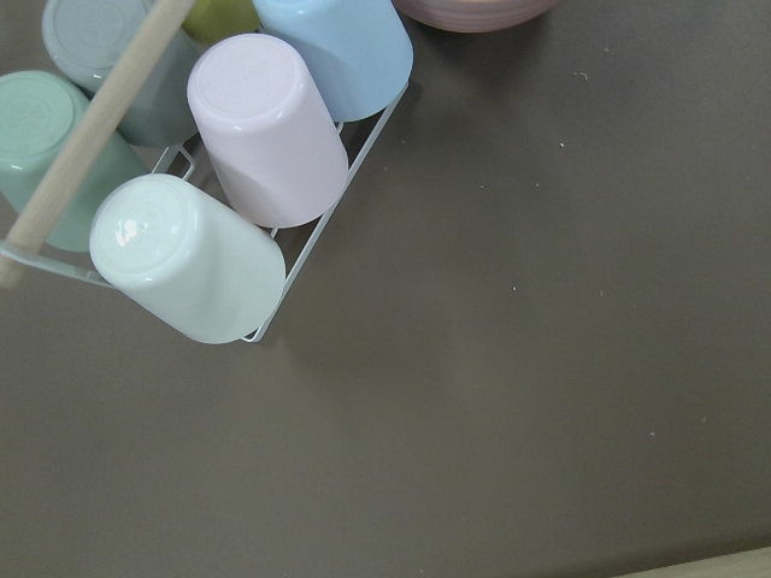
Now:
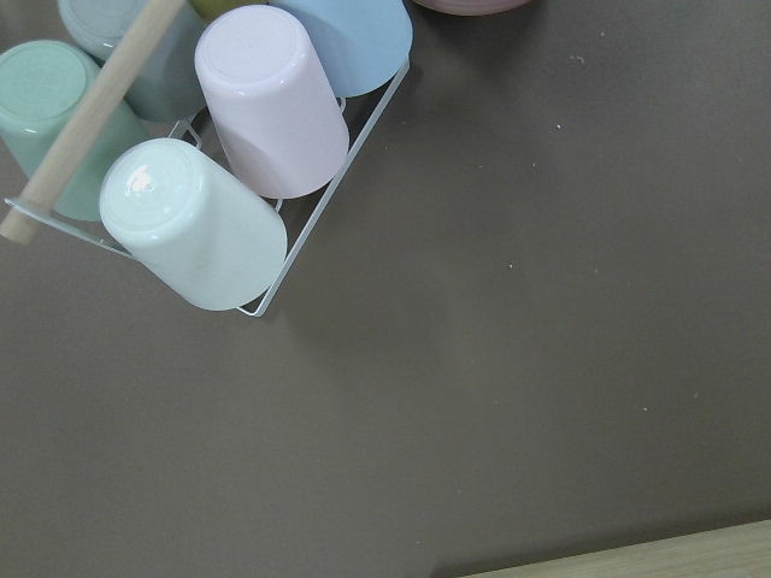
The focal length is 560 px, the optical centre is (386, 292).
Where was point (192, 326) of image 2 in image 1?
[188, 353]
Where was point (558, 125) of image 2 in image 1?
[561, 144]
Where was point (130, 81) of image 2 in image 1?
[120, 115]
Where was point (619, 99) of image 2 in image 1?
[624, 116]
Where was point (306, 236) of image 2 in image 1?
[305, 257]
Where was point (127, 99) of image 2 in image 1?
[117, 130]
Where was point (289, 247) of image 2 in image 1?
[287, 272]
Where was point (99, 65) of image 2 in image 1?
[88, 97]
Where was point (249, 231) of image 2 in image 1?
[247, 267]
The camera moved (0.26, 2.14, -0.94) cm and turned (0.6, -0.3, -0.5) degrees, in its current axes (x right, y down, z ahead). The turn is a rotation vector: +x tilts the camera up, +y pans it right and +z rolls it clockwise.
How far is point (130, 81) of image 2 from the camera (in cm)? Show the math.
In image 1: (120, 115)
Lens distortion: small
Corrected for the turn = (120, 115) rotated by (-0.6, 0.3, 0.5) degrees = (126, 120)
Shift in y = 120 - 81 = 39 px
Pixels from centre = 120 - 292 = -172 px
Depth = (focal length * move down - pixels from centre * move ahead) / shift = (560 * 2.14 - (-172) * (-0.94)) / 39 = (1198.4 - 161.68) / 39 = 1036.72 / 39 = 26.6 cm
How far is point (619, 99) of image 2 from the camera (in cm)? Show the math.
In image 1: (624, 116)
Lens distortion: small
Corrected for the turn = (624, 116) rotated by (-0.6, 0.3, 0.5) degrees = (628, 124)
Shift in y = 124 - 99 = 25 px
Pixels from centre = 124 - 292 = -168 px
Depth = (focal length * move down - pixels from centre * move ahead) / shift = (560 * 2.14 - (-168) * (-0.94)) / 25 = (1198.4 - 157.92) / 25 = 1040.48 / 25 = 41.6 cm
